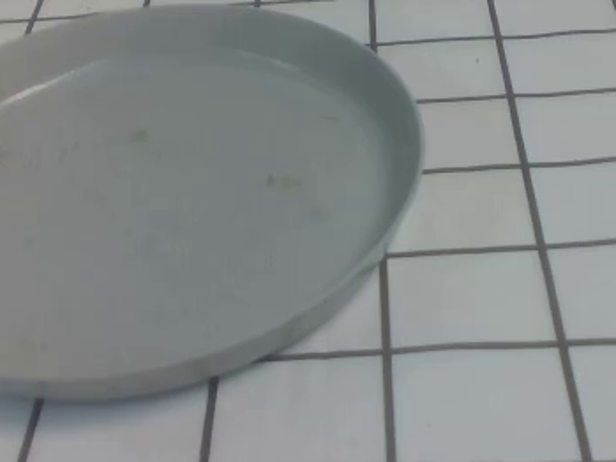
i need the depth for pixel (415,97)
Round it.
37 centimeters
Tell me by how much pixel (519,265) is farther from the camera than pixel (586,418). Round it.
4 centimeters
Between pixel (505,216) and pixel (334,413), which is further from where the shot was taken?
pixel (505,216)
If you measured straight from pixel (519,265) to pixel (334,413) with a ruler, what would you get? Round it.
7 centimeters
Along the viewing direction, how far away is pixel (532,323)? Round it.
29 centimeters
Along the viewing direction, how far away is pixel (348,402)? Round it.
27 centimeters
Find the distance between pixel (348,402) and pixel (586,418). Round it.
6 centimeters
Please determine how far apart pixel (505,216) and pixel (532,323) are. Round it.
4 centimeters
